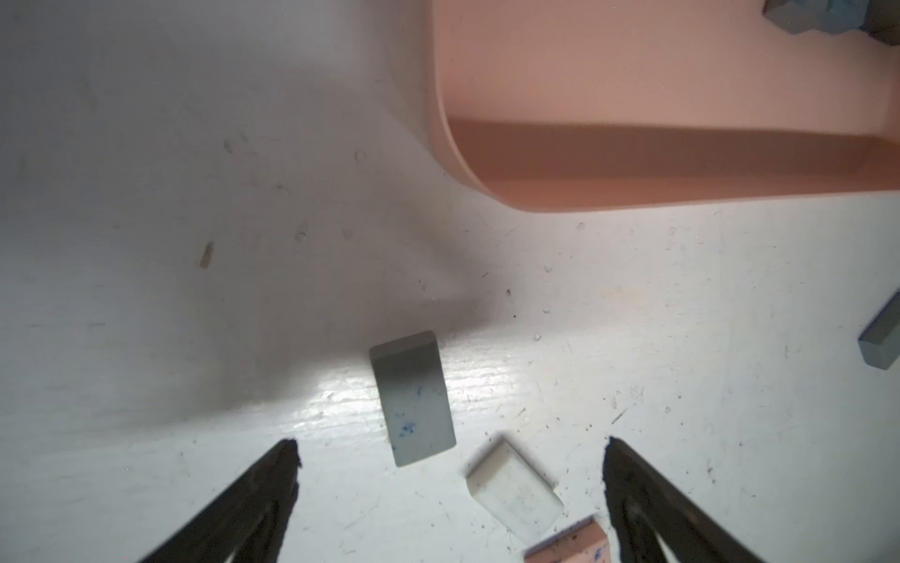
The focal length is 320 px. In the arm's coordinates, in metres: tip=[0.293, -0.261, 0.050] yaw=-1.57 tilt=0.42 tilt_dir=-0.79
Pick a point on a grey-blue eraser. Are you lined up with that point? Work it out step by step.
Grey-blue eraser: at (417, 397)
Spot straight below the gripper: (427, 405)
Gap right in the picture ≈ -0.004 m
Gap up in the picture ≈ 0.004 m
Picture right, in the arm's axes = (cos(yaw), sin(yaw)) = (cos(-1.57), sin(-1.57)) = (0.001, -1.000)
Picture up, in the arm's axes = (-sin(yaw), cos(yaw)) = (1.000, 0.001)
Move = gap right × picture right + gap up × picture up = -0.004 × (0.001, -1.000) + 0.004 × (1.000, 0.001) = (0.004, 0.004) m
New position = tip + move = (0.293, -0.261) + (0.004, 0.004) = (0.297, -0.257) m
Length of the move = √(0.004² + 0.004²) = 0.006 m
Lined up (within 0.02 m)? 0.006 < 0.02, so yes
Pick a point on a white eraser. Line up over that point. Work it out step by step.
White eraser: at (513, 487)
Spot straight below the gripper: (427, 405)
Gap right in the picture ≈ 0.038 m
Gap up in the picture ≈ -0.043 m
Picture right, in the arm's axes = (cos(yaw), sin(yaw)) = (cos(-1.57), sin(-1.57)) = (0.001, -1.000)
Picture up, in the arm's axes = (-sin(yaw), cos(yaw)) = (1.000, 0.001)
Move = gap right × picture right + gap up × picture up = 0.038 × (0.001, -1.000) + (-0.043) × (1.000, 0.001) = (-0.043, -0.038) m
New position = tip + move = (0.293, -0.261) + (-0.043, -0.038) = (0.250, -0.299) m
Length of the move = √((-0.043)² + (-0.038)²) = 0.057 m
Lined up before the move (within 0.02 m)? 0.057 ≥ 0.02, so no
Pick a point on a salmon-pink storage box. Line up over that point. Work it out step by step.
Salmon-pink storage box: at (632, 121)
Spot straight below the gripper: (427, 405)
Gap right in the picture ≈ 0.085 m
Gap up in the picture ≈ 0.101 m
Picture right, in the arm's axes = (cos(yaw), sin(yaw)) = (cos(-1.57), sin(-1.57)) = (0.001, -1.000)
Picture up, in the arm's axes = (-sin(yaw), cos(yaw)) = (1.000, 0.001)
Move = gap right × picture right + gap up × picture up = 0.085 × (0.001, -1.000) + 0.101 × (1.000, 0.001) = (0.101, -0.085) m
New position = tip + move = (0.293, -0.261) + (0.101, -0.085) = (0.394, -0.346) m
Length of the move = √(0.101² + (-0.085)²) = 0.132 m
Lined up before the move (within 0.02 m)? 0.132 ≥ 0.02, so no
